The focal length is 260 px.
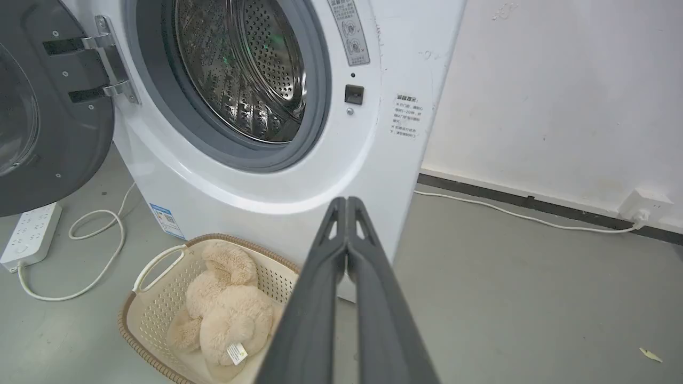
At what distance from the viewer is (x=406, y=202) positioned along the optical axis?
1.188 feet

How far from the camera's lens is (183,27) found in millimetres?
451

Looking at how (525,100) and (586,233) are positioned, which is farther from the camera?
(586,233)

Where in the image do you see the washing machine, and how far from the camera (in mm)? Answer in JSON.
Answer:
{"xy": [299, 176], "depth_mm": 431}

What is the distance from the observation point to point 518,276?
0.678 meters

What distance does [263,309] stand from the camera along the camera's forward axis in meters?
0.475

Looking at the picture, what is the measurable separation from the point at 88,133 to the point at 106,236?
1.498 ft

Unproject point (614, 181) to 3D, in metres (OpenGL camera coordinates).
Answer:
(0.807, 0.023, -0.726)

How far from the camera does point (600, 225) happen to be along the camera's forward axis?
80.2 centimetres

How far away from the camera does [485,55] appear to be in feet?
2.187

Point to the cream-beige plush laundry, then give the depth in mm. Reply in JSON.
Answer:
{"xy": [227, 314], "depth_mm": 455}

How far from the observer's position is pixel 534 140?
742 millimetres

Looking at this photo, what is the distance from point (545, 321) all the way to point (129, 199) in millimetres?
1243

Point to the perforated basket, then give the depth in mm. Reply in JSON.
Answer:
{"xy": [154, 314], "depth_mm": 471}

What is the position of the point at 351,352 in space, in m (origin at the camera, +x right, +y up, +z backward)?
(0.026, -0.325, -0.514)

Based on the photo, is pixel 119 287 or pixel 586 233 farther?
pixel 586 233

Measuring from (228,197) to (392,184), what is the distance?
1.109 ft

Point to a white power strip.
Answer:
(30, 234)

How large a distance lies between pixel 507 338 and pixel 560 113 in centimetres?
59.1

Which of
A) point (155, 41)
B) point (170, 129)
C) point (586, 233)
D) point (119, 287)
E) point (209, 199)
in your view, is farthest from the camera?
point (586, 233)

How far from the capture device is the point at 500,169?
82.8cm

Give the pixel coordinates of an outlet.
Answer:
(644, 205)
